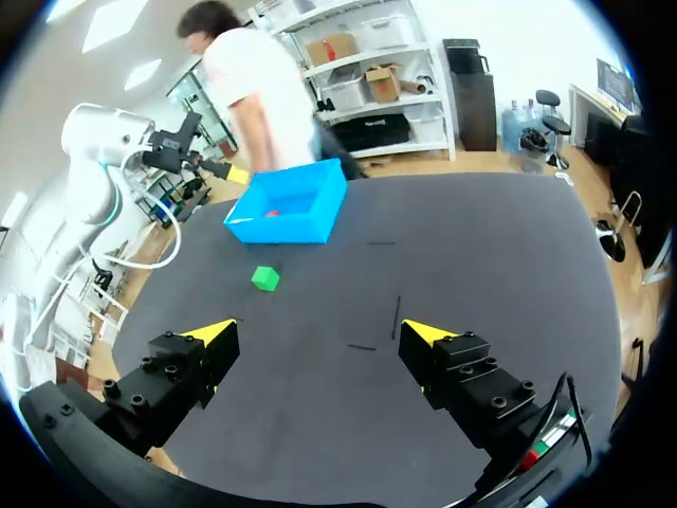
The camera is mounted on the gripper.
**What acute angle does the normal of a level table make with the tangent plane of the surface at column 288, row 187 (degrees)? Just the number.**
5

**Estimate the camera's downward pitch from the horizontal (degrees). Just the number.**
47

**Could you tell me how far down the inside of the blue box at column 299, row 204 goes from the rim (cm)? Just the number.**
7.2

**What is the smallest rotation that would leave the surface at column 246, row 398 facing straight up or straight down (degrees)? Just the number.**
0

